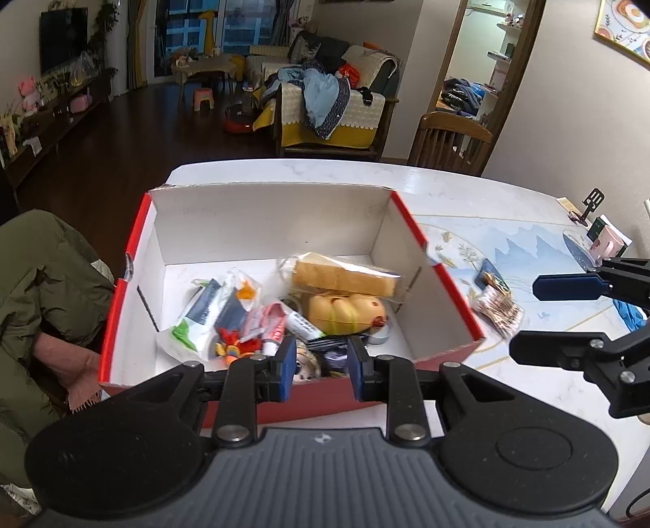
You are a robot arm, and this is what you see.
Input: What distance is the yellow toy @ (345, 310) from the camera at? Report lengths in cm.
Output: 28.3 cm.
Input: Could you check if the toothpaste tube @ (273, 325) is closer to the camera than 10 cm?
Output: No.
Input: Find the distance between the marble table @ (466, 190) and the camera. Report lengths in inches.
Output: 25.3 in.
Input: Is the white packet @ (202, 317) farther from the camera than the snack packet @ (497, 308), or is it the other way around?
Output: The snack packet.
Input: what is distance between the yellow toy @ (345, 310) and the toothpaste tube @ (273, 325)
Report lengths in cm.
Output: 6.9 cm.
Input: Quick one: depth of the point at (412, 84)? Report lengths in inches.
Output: 72.8 in.
